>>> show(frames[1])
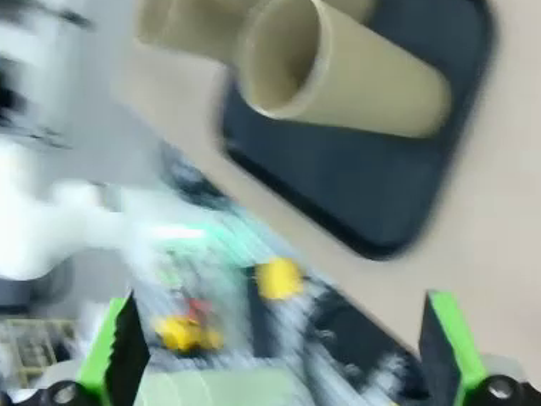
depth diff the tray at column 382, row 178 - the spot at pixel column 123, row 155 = -99.3 inches.
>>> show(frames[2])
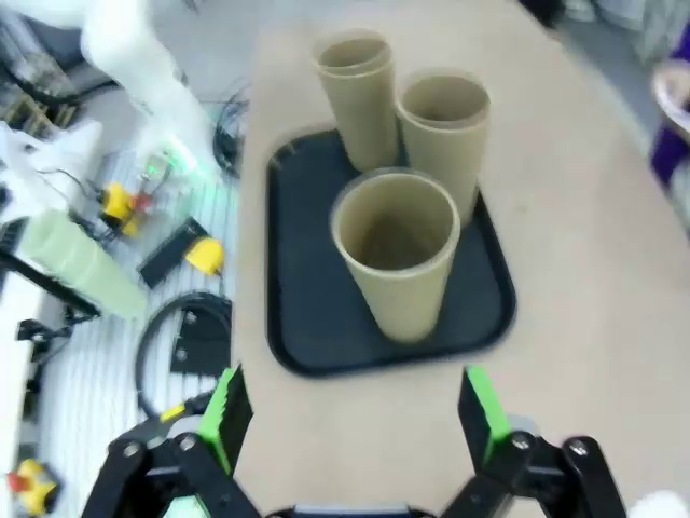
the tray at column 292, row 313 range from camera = 16.6 inches.
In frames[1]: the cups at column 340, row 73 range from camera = 12.3 inches.
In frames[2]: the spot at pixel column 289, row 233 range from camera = 18.6 inches.
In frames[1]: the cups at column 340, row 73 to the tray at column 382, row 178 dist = 6.6 inches.
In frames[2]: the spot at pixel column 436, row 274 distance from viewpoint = 10.2 inches.
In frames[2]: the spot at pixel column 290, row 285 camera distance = 17.3 inches.
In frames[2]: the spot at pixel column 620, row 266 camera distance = 15.0 inches.
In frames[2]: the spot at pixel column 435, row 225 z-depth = 12.3 inches.
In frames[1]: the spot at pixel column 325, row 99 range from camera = 12.7 inches.
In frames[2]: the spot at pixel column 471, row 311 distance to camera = 15.3 inches.
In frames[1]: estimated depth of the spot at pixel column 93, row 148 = 132.9 inches.
